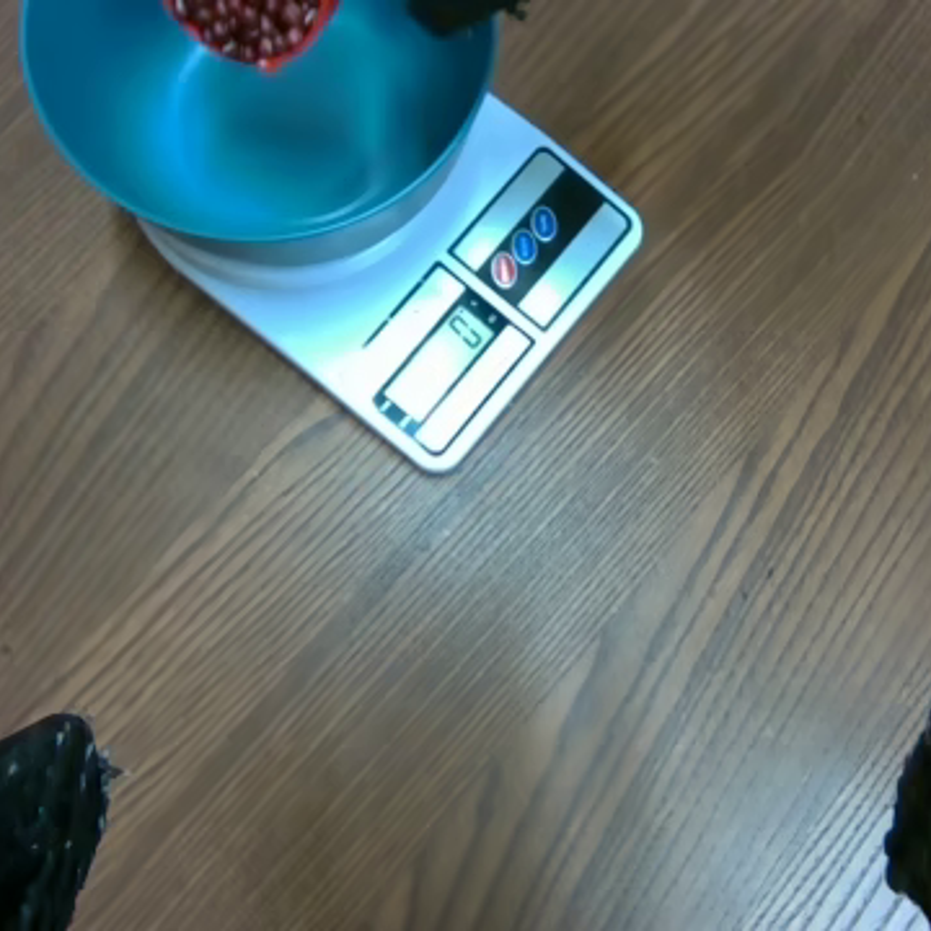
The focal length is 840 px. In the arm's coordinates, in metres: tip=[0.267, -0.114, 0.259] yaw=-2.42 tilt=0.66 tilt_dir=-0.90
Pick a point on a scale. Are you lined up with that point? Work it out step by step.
Scale: pixel (425, 321)
Spot straight below the gripper: (486, 673)
Offset right in the image: about -0.028 m
Offset up in the image: about 0.148 m
Image right, in the arm's axes = (cos(yaw), sin(yaw)) = (cos(-2.42), sin(-2.42)) = (-0.751, -0.661)
Image up, in the arm's axes = (-sin(yaw), cos(yaw)) = (0.661, -0.751)
Move = offset right * image right + offset up * image up = -0.028 * (-0.751, -0.661) + 0.148 * (0.661, -0.751) = (0.119, -0.093) m
New position = tip + move = (0.267, -0.114) + (0.119, -0.093) = (0.386, -0.207) m
Length of the move = sqrt(0.119^2 + (-0.093)^2) = 0.151 m
Lined up (within 0.02 m)? 0.151 >= 0.02, so no
